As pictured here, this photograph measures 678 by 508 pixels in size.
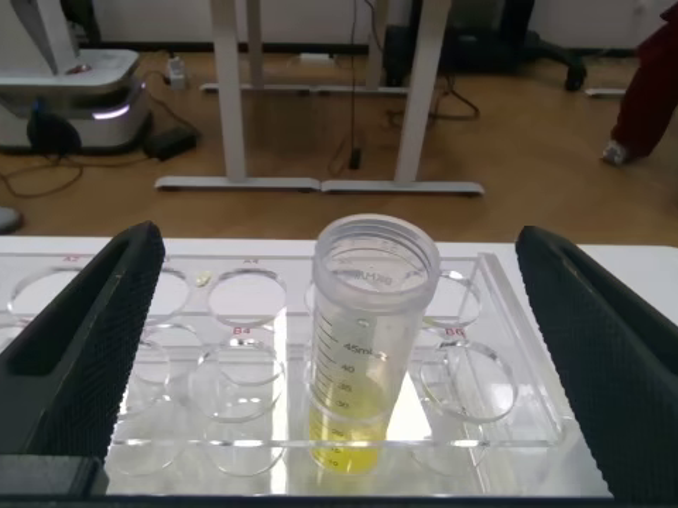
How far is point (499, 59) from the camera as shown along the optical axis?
2.713 meters

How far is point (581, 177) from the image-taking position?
6.174 feet

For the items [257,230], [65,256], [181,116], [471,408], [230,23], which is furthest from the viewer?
[181,116]

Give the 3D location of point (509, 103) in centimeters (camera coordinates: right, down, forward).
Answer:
(87.0, -77.4, 242.7)

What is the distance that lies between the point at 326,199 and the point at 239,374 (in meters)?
1.455

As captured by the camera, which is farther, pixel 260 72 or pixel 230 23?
pixel 260 72

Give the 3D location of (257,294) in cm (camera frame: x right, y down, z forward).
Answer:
(-4.9, 2.4, 27.2)

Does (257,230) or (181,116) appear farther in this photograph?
(181,116)

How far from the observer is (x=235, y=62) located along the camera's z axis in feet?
4.455

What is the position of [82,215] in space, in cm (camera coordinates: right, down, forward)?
(-86.0, -13.0, 147.3)

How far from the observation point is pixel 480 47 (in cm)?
265.4

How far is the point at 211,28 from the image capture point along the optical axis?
2.886 m

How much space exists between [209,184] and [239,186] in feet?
0.348

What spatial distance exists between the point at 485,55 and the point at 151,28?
205.4cm

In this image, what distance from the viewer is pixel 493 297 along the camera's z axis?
18.4cm

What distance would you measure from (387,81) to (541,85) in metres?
0.872

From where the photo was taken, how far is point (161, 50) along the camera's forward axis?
2.905 meters

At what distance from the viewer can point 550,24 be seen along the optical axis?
9.747 ft

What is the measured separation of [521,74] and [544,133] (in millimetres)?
800

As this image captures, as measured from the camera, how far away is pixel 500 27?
2739 millimetres

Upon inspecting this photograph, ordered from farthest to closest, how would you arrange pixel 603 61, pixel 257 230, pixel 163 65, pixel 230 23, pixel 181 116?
pixel 603 61, pixel 163 65, pixel 181 116, pixel 257 230, pixel 230 23

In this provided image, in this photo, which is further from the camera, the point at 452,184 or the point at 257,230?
the point at 452,184

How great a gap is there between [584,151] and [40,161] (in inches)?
89.02
